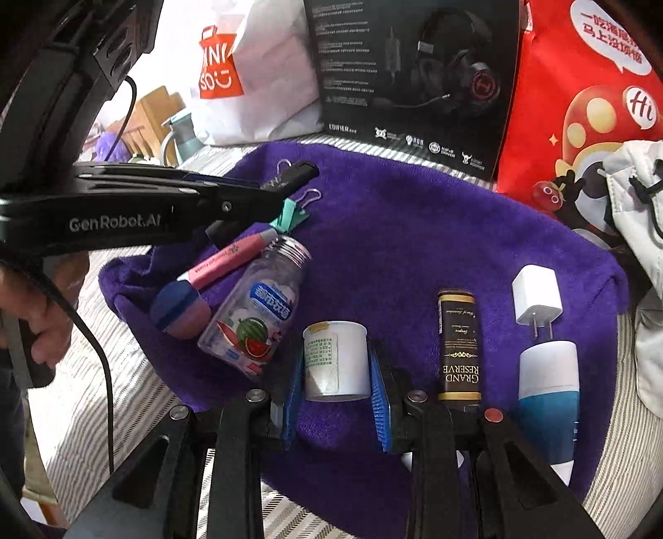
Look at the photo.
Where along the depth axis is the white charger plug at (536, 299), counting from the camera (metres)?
approximately 0.112 m

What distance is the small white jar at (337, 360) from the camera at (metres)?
approximately 0.098 m

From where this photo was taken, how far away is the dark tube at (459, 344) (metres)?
approximately 0.121 m

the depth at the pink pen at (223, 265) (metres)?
approximately 0.173 m

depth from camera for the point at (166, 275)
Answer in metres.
approximately 0.174 m

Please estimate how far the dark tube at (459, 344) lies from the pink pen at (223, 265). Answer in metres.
approximately 0.162 m

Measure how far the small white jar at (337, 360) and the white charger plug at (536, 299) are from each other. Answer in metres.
approximately 0.116 m

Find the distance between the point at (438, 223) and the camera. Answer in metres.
approximately 0.177 m

